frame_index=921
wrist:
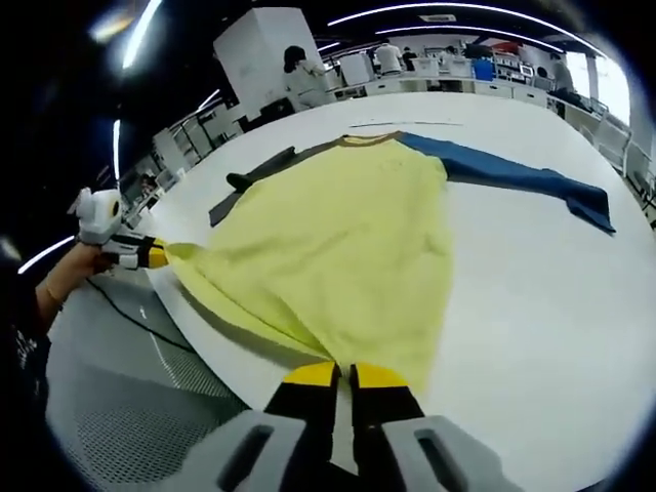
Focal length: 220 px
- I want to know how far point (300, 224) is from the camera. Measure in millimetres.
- About 251 millimeters.
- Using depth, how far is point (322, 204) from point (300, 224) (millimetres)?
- It's about 40 millimeters.
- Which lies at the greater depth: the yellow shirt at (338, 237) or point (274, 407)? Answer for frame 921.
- I'd go with the yellow shirt at (338, 237).
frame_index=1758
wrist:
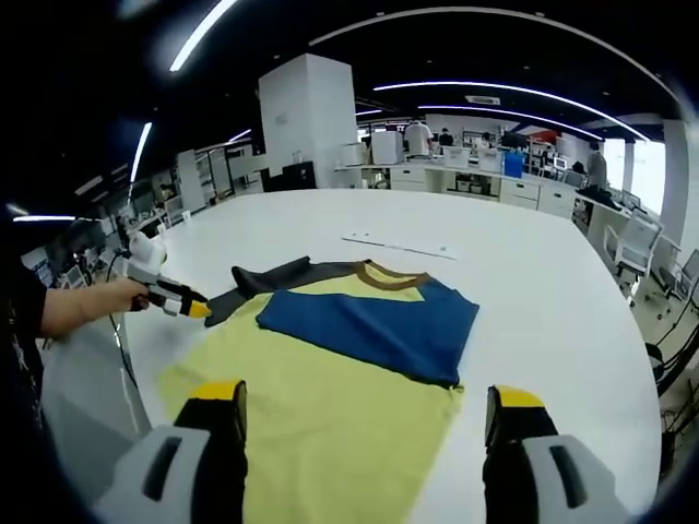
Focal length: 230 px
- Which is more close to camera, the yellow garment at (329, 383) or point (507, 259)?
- I'd say the yellow garment at (329, 383).
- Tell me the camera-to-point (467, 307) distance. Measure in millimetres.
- 318 millimeters, roughly.
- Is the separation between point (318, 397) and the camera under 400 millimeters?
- Yes.
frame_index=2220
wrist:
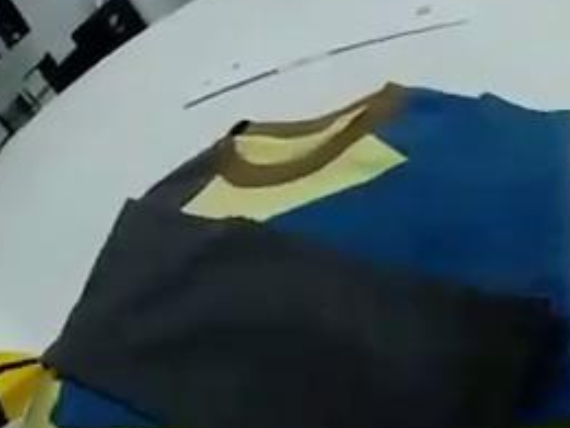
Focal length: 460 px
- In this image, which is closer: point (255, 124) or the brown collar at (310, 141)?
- That's the brown collar at (310, 141).
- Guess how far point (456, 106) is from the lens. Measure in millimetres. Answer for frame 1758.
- The camera is 4521 millimeters from point (456, 106).
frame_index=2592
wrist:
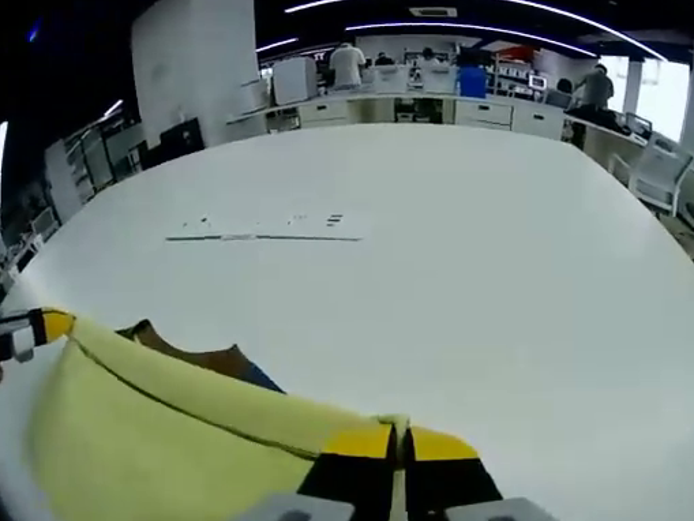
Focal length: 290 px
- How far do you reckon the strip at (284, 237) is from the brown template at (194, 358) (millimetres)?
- Estimated: 154 millimeters.
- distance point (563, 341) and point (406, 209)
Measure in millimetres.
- About 210 millimeters apart.
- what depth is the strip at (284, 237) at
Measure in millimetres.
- I'd say 293 millimeters.
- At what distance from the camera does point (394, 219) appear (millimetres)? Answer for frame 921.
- Roughly 208 millimeters from the viewpoint.
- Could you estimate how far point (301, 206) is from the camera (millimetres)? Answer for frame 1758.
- I'd estimate 969 millimeters.
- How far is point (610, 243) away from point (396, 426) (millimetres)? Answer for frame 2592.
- About 303 millimeters.
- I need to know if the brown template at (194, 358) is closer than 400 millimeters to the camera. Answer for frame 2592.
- Yes.
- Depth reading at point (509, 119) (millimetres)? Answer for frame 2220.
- Estimated at 207 millimeters.
